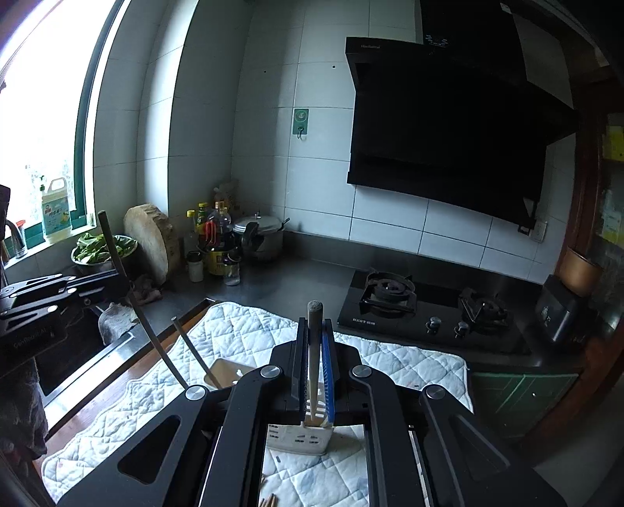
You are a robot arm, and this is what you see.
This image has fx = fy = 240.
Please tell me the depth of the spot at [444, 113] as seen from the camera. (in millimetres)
Approximately 677 millimetres
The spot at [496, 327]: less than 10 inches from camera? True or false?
False
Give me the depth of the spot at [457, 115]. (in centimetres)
Approximately 66.0 centimetres
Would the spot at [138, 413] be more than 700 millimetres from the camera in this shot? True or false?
False
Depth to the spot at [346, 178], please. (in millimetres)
Approximately 996 millimetres
